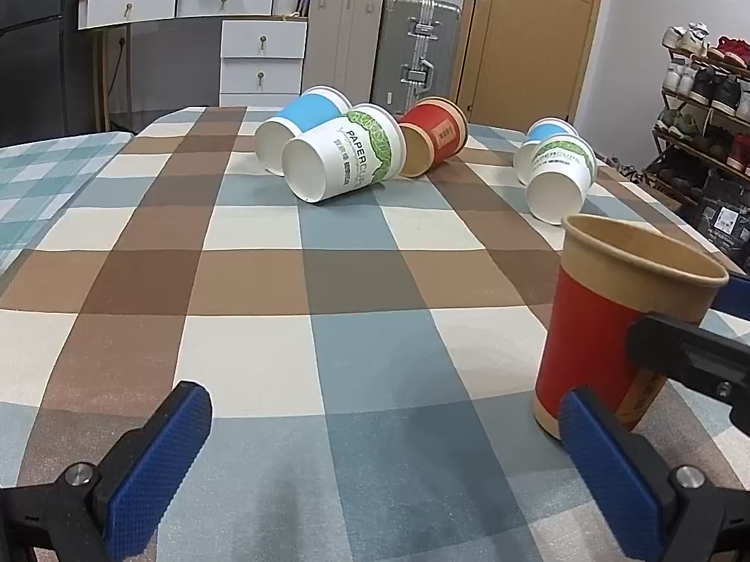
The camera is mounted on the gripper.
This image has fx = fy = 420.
Making a two-panel strip of the blue cup seen at [320, 104] and the red paper cup seen at [433, 128] arranged as they are in the photo, which panel goes on the left, the blue cup seen at [320, 104] or the red paper cup seen at [433, 128]?
a: the blue cup b: the red paper cup
a

A curtain drawn sideways across the camera's view hides the red paper cup seen at [433, 128] sooner than the blue cup seen at [320, 104]. Was it drawn from the left or right?
a: right b: left
a

